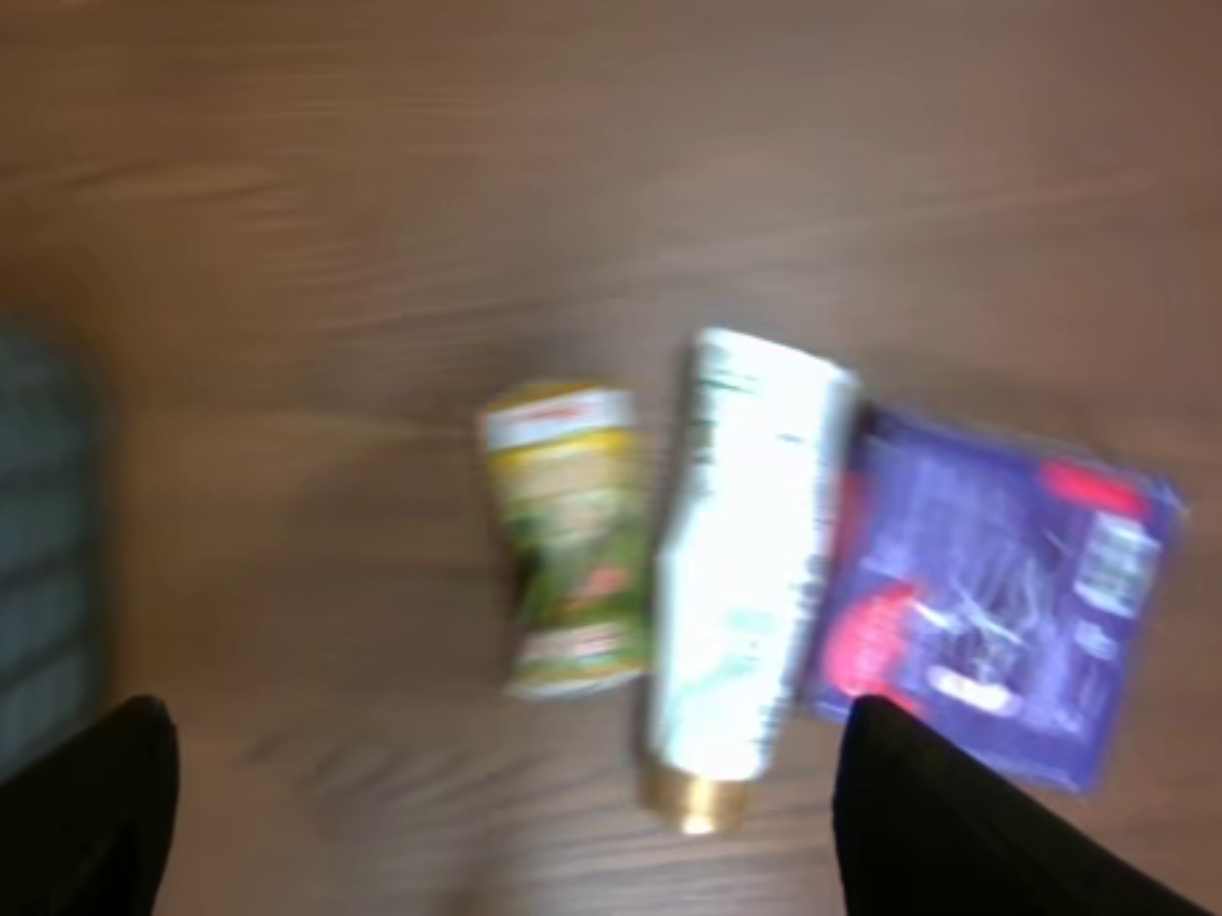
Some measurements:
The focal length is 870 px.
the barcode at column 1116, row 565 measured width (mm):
29
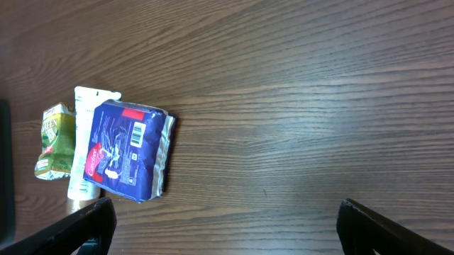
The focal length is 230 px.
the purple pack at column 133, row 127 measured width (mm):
125
